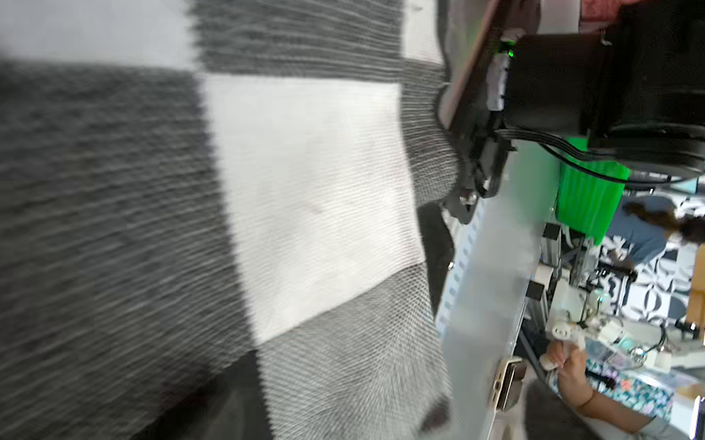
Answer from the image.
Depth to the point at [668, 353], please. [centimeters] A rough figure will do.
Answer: 72 cm.
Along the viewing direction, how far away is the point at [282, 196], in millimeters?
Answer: 99 mm.
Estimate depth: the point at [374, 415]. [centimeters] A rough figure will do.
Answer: 15 cm.
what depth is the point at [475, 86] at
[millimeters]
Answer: 208 mm.
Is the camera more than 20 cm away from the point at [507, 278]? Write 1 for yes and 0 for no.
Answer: 1
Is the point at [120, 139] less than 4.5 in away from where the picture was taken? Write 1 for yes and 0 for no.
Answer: 1
